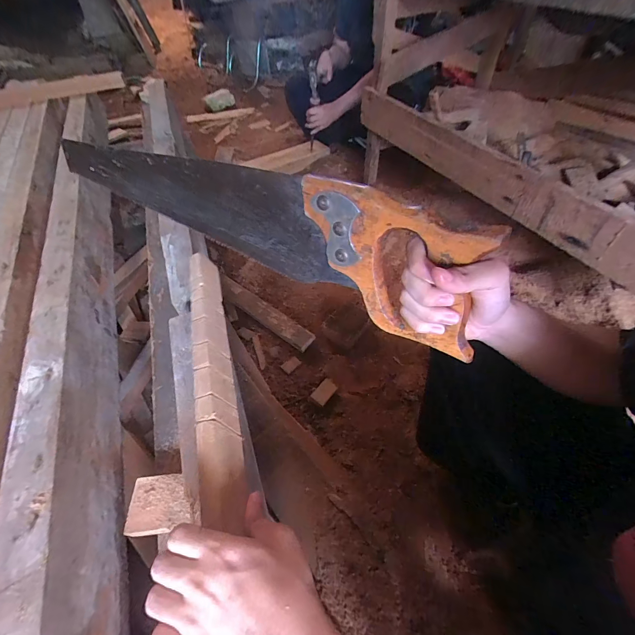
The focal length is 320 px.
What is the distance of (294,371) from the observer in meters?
0.83

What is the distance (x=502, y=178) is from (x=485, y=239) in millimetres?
694

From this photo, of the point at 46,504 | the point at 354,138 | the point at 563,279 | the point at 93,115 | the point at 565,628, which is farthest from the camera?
the point at 354,138

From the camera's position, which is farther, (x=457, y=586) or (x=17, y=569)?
(x=457, y=586)

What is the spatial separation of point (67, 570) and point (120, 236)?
1078 mm

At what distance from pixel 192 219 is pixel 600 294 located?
1.10 metres

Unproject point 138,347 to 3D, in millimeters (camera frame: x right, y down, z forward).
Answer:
(-491, 83, 885)

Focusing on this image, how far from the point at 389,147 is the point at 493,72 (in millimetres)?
799

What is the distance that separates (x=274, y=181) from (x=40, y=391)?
0.38 meters

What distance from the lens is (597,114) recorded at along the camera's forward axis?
1496 millimetres

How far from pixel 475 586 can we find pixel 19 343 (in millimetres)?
839

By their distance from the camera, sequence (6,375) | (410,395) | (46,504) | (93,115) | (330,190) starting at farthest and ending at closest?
(93,115) → (410,395) → (6,375) → (46,504) → (330,190)

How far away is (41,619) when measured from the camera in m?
0.26

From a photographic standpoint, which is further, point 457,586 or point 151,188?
point 457,586

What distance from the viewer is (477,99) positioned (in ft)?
4.00

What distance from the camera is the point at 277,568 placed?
21.9cm

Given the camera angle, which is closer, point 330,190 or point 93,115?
point 330,190

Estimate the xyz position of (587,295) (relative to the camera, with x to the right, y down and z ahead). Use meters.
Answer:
(0.782, -0.065, 0.935)

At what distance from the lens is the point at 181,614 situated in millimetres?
204

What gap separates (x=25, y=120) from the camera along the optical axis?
38.79 inches

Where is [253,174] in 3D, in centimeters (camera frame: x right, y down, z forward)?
(-6.2, -13.9, 31.4)

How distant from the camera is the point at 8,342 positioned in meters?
0.46

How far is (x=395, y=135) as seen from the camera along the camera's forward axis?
1032mm
